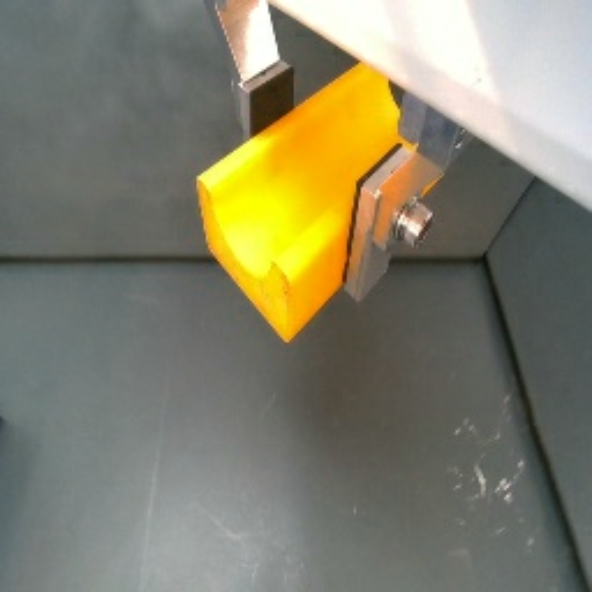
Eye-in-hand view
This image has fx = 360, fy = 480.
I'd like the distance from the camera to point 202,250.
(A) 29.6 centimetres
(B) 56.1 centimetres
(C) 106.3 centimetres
(A)
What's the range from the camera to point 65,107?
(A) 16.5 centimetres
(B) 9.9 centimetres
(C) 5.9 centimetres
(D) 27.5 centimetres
(D)
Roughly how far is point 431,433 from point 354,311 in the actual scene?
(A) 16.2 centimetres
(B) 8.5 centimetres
(B)
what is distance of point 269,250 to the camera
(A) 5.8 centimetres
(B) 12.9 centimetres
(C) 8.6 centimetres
(B)
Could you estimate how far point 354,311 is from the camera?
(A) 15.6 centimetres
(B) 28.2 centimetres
(B)
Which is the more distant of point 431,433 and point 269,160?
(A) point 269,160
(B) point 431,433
(B)
